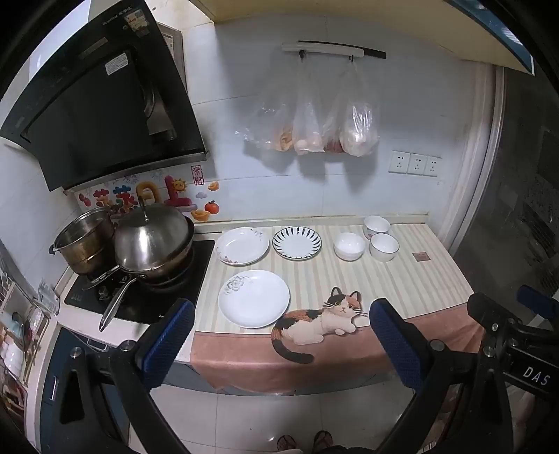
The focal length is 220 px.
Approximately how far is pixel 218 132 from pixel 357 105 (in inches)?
18.18

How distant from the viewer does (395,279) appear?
663 millimetres

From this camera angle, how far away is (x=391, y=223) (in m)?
0.908

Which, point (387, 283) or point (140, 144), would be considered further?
point (387, 283)

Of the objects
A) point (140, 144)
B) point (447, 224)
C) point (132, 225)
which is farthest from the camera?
point (447, 224)

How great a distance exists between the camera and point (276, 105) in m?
0.537

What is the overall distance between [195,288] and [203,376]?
0.292m

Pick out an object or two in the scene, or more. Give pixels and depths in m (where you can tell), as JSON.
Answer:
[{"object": "blue-rimmed bowl", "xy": [383, 246], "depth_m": 0.752}, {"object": "floral-rim plate", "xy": [242, 245], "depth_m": 0.835}, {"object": "range hood", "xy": [98, 105]}, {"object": "blue-striped plate", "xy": [296, 243], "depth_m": 0.831}, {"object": "steel pot", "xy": [86, 244]}, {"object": "lidded wok", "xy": [154, 241], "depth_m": 0.553}]

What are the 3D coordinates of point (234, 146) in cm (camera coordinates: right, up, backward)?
(-16.3, 31.7, -69.4)

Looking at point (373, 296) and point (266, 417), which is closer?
point (373, 296)

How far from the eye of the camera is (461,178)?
0.644 m

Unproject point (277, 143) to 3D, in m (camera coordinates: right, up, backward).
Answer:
(-0.010, 0.290, -0.627)

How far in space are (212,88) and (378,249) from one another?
0.819 metres

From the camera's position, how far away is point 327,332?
538 millimetres

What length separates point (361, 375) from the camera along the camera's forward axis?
517mm

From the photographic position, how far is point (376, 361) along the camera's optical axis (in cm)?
48.5

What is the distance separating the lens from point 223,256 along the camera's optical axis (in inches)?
30.88

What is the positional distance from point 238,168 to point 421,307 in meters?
0.800
